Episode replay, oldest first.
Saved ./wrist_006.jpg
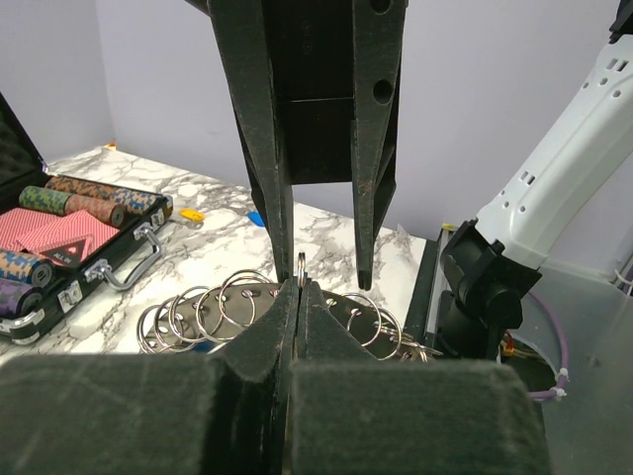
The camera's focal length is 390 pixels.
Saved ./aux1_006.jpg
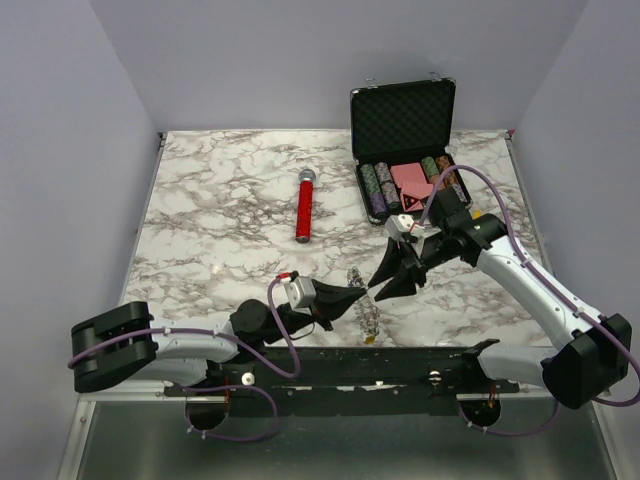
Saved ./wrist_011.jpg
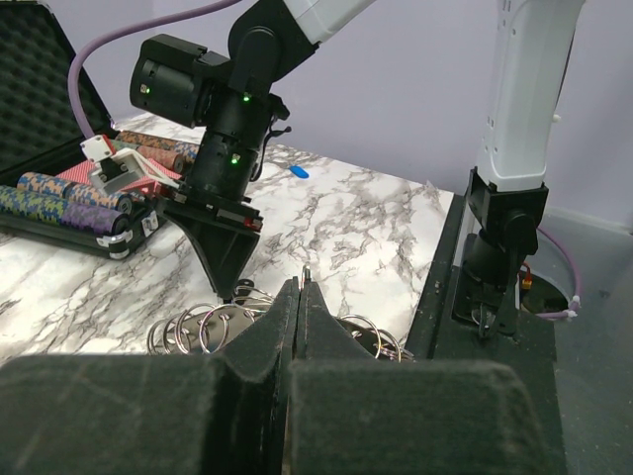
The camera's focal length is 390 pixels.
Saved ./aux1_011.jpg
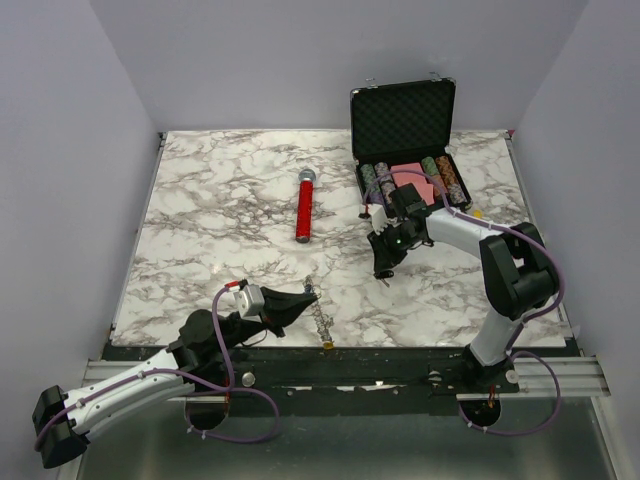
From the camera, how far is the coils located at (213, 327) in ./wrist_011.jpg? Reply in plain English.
Close to 38.5cm.
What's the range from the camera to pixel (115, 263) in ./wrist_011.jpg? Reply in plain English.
Maybe 45.7cm.
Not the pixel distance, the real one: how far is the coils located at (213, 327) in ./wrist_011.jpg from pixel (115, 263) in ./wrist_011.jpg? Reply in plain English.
Best guess: 16.5cm.
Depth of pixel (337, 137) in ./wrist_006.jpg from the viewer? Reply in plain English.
Roughly 19.6cm.
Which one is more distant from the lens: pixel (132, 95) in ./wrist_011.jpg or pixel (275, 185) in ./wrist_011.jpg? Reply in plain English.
Pixel (275, 185) in ./wrist_011.jpg is the farther one.
